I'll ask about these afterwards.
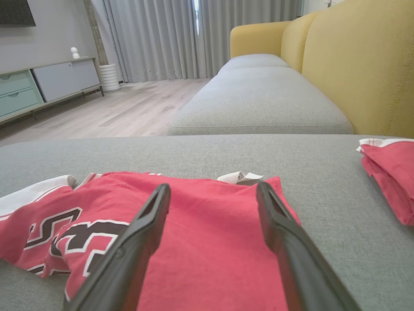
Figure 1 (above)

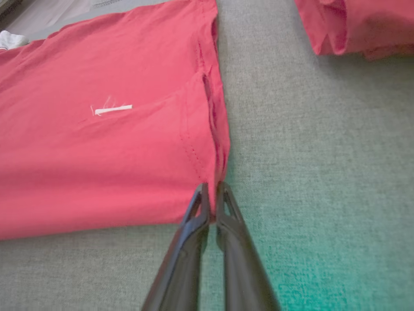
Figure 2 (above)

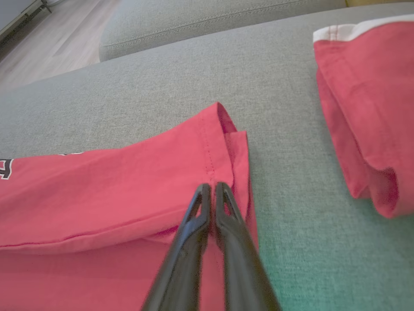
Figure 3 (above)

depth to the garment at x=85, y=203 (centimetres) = 15
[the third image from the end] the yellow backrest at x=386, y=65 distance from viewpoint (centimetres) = 49
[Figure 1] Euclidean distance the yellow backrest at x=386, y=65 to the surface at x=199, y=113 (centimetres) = 48
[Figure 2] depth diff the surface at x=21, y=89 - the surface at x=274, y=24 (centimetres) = 3
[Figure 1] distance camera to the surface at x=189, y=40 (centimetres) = 347
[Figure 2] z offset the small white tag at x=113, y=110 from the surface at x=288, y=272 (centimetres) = 7
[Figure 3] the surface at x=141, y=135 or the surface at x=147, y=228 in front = surface at x=147, y=228
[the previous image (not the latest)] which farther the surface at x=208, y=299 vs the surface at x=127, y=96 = surface at x=127, y=96
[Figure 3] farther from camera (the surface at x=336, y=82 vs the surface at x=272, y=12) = surface at x=272, y=12
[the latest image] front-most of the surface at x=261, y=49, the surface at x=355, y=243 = surface at x=355, y=243
